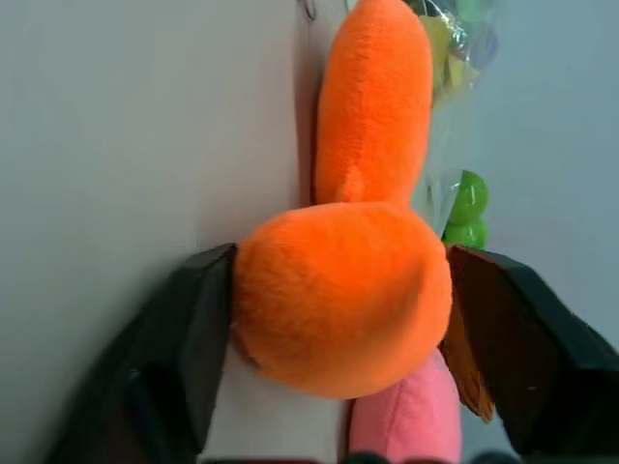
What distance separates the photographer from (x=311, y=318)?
8.6cm

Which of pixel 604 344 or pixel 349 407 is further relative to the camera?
pixel 349 407

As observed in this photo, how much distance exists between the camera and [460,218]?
493mm

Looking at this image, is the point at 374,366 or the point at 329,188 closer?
the point at 374,366

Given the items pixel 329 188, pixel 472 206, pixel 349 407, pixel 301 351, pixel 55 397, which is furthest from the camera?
pixel 472 206

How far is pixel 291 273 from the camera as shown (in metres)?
0.086

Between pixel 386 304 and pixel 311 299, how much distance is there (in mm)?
19

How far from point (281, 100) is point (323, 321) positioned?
80 mm

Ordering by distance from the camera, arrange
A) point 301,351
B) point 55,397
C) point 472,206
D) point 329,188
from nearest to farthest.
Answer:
point 55,397
point 301,351
point 329,188
point 472,206

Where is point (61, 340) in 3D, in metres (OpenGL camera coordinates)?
(-0.041, -0.018, -0.063)

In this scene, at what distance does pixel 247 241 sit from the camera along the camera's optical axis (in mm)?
94

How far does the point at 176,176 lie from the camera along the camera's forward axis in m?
0.084

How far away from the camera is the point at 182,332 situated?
6.5 cm

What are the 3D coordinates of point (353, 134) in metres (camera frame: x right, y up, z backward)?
(0.015, 0.034, -0.129)

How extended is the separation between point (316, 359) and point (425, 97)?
10.4cm

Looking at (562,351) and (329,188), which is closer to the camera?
(562,351)

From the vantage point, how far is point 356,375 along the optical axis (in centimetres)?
9.5

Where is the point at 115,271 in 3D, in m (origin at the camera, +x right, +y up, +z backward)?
(-0.036, -0.007, -0.070)

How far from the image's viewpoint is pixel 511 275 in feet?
0.256

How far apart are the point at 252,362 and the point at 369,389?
33mm

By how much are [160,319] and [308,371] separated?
0.129 feet

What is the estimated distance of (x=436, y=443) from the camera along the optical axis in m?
0.176
